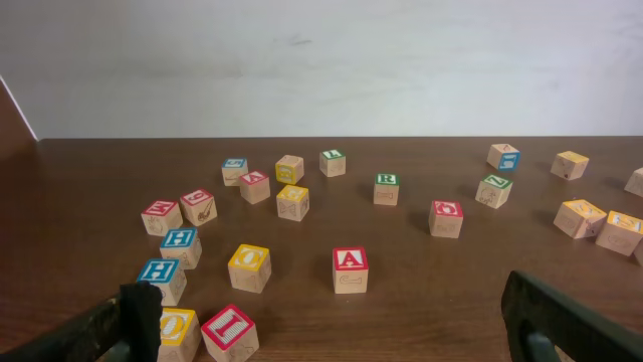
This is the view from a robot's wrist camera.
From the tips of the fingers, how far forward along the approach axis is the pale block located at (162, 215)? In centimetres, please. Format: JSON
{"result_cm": 23.7}
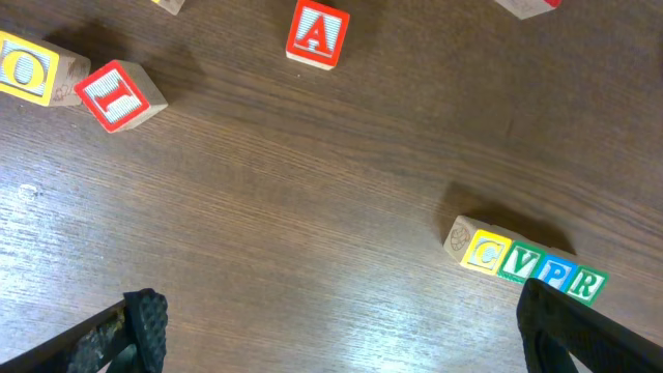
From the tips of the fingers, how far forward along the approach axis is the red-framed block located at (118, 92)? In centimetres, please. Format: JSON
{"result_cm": 11.9}
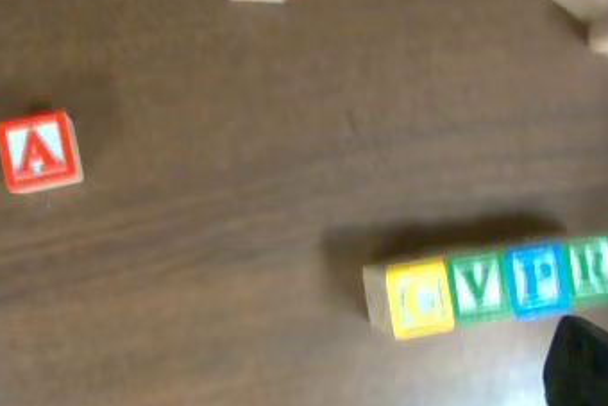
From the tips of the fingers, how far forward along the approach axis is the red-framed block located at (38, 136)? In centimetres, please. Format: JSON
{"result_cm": 16.0}
